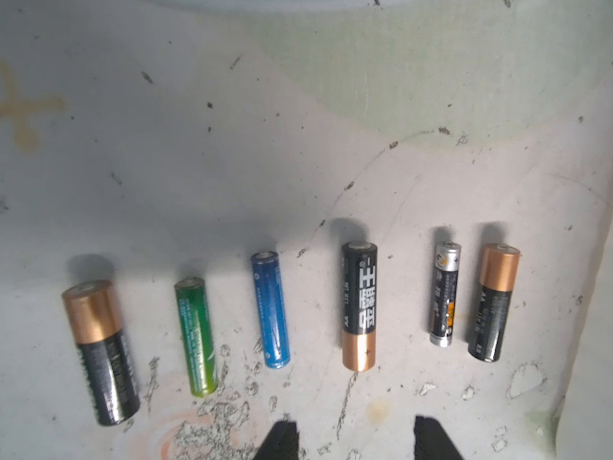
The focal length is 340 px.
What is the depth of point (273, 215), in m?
0.131
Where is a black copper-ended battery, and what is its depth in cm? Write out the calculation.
Pixel: (90, 308)
Edge pixels: (84, 282), (123, 420)
Size in pixels = sqrt((123 - 84)**2 + (420 - 282)**2) = 143 px
True size ~ 4.9 cm
Distance = focal length * true size / size in pixels = 340 * 4.9 / 143 = 11.7 cm
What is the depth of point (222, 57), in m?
0.115
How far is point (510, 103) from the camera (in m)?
0.138
